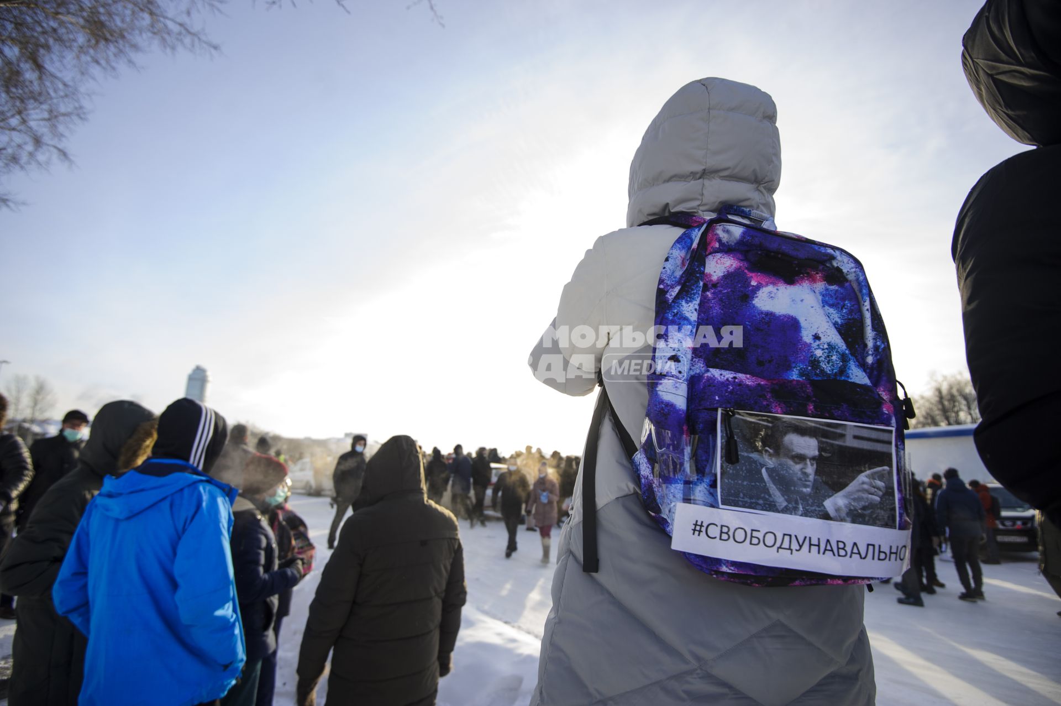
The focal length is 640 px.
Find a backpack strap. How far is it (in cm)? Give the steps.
Position in the image: (591, 476)
Endpoints: (584, 571), (602, 380)
Apparent size = √((602 − 584)² + (571 − 380)²) = 192 px
Actual size ≈ 27.1 cm
Distance from the camera = focal length × actual size ÷ apparent size = 640 × 27.1 ÷ 192 = 90.3 cm
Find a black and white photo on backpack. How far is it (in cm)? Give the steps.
Position in the image: (799, 497)
Endpoints: (680, 503), (899, 503)
Apparent size = 899 − 680 = 219 px
Actual size ≈ 27.2 cm
Distance from the camera = focal length × actual size ÷ apparent size = 640 × 27.2 ÷ 219 = 79.5 cm
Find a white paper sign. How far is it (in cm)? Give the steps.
Position in the image: (792, 542)
Endpoints: (673, 527), (908, 557)
Apparent size = √((908 − 673)² + (557 − 527)²) = 237 px
Actual size ≈ 29.0 cm
Distance from the camera = focal length × actual size ÷ apparent size = 640 × 29.0 ÷ 237 = 78.3 cm
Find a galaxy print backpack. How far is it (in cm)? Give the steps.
Position in the image: (767, 411)
Endpoints: (729, 207), (799, 583)
Apparent size = √((799 − 729)² + (583 − 207)²) = 382 px
Actual size ≈ 49.3 cm
Distance from the camera = focal length × actual size ÷ apparent size = 640 × 49.3 ÷ 382 = 82.6 cm
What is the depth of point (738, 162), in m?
1.013
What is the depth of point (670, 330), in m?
0.854
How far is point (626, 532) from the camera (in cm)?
85.9
